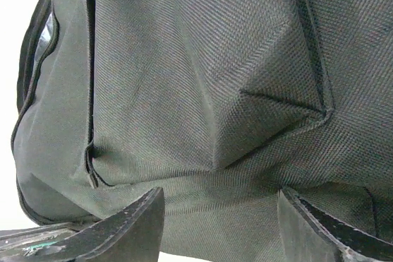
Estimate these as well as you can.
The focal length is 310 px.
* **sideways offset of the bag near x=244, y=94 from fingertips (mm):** right: 8
